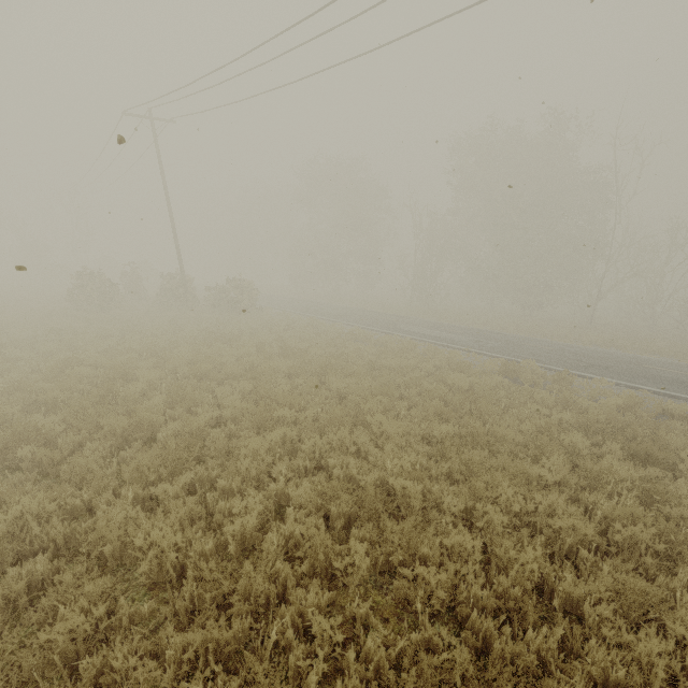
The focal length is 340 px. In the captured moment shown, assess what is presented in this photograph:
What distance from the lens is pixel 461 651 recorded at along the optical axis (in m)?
3.51

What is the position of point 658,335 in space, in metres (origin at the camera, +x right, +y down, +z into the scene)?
(21.78, -0.56, 23.83)

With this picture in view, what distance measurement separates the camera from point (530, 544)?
15.2 feet

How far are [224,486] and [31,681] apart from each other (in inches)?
110

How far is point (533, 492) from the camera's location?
557cm

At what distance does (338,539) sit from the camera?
4996 millimetres

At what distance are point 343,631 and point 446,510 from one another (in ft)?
7.79

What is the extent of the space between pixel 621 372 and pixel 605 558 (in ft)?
38.9

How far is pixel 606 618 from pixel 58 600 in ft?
20.1

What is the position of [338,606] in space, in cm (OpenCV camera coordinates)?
(-7, 305, 399)

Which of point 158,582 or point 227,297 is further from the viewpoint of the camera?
point 227,297

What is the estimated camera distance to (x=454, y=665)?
11.3 feet

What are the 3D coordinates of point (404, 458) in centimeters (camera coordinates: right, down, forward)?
(109, 205, 615)

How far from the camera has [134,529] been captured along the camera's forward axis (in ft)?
15.4

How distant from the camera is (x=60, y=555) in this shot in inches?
174

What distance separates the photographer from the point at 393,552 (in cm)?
437

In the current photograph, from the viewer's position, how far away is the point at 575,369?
46.0 feet

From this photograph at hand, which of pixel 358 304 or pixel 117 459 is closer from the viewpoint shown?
pixel 117 459

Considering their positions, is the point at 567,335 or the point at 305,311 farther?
the point at 305,311

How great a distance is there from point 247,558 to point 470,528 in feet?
11.0

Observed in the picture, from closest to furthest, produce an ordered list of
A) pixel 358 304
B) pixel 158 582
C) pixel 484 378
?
pixel 158 582, pixel 484 378, pixel 358 304

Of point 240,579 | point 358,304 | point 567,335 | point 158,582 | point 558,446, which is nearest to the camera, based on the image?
point 240,579
